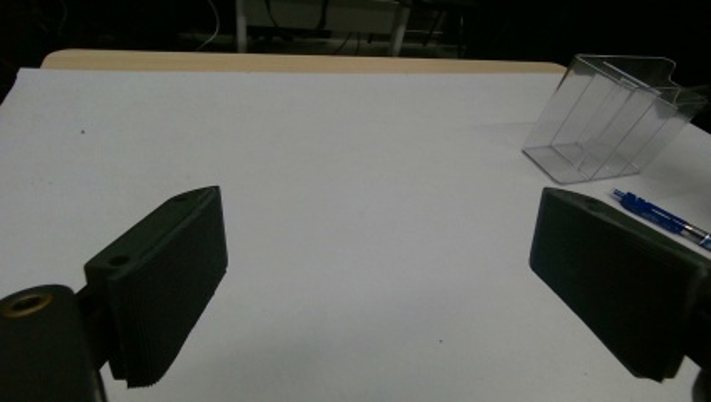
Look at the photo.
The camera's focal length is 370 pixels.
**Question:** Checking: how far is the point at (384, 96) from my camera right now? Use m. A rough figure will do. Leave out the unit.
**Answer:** 0.42

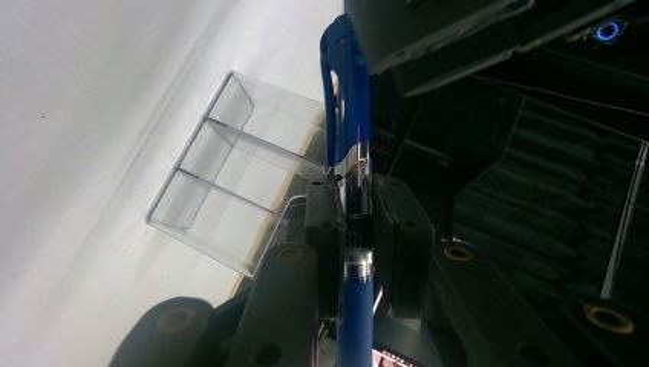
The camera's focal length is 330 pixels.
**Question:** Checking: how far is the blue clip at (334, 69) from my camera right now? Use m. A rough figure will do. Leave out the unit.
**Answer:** 0.09

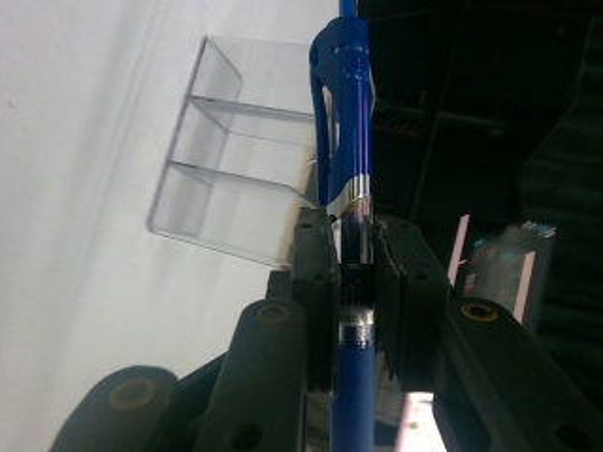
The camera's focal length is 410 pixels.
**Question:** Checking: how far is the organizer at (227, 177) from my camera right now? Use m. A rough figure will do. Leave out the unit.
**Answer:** 0.23

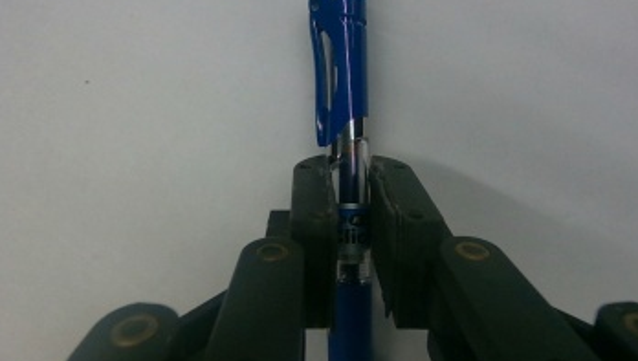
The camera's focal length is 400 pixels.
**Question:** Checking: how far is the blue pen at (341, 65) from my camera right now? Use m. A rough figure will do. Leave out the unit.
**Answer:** 0.09

